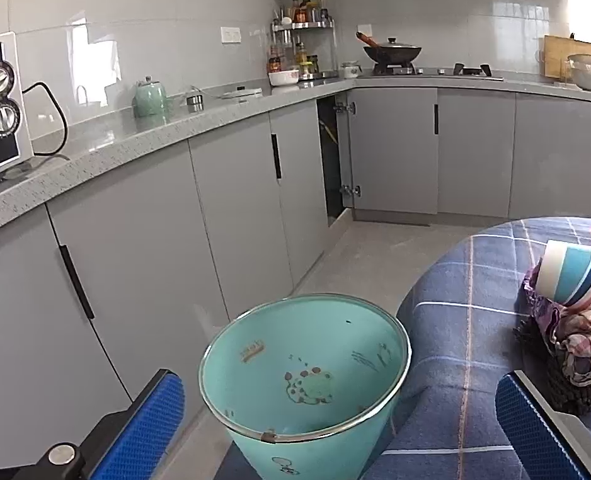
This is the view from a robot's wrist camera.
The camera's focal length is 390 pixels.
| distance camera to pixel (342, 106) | 75 inches |
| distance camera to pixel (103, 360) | 26 inches |
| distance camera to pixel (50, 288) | 22 inches |
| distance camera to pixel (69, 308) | 24 inches |
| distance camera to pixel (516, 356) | 12 inches |
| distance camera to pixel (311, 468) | 13 inches |
